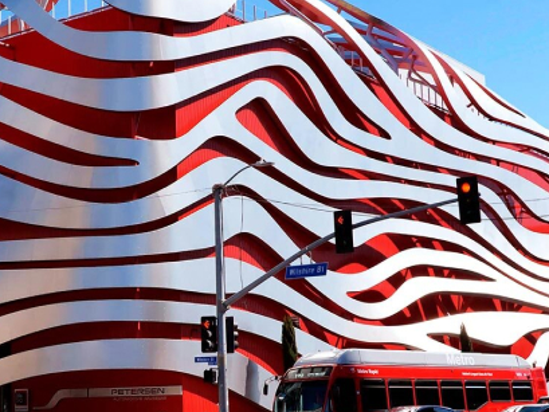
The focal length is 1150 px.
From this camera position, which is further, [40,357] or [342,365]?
[40,357]

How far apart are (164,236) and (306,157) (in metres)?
12.1

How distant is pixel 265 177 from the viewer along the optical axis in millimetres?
54740

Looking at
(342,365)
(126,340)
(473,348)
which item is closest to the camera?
(342,365)

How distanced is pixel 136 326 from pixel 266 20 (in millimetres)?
17445

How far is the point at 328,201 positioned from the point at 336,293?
5.31 m

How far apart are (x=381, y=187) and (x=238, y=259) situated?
12.7 meters

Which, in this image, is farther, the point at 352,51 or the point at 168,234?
the point at 352,51

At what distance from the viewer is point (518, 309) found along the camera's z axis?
67914 millimetres

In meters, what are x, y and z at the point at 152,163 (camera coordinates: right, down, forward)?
(-5.21, -1.84, 48.96)

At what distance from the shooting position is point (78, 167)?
49496 millimetres

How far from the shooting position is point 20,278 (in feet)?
159

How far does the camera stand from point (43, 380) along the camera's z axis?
164 feet

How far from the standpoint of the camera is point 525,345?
66750 millimetres

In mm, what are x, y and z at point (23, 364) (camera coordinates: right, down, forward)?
(-10535, 6707, 47577)

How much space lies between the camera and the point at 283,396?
40.4 m

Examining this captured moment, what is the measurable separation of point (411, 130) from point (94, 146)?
24023mm

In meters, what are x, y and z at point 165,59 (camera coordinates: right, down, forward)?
(-4.78, -6.48, 50.59)

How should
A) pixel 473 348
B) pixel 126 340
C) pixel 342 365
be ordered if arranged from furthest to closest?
pixel 473 348
pixel 126 340
pixel 342 365

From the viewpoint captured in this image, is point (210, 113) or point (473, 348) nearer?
point (210, 113)

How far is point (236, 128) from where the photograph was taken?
53113 mm

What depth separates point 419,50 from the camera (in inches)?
2892

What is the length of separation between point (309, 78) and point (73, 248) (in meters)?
17.2
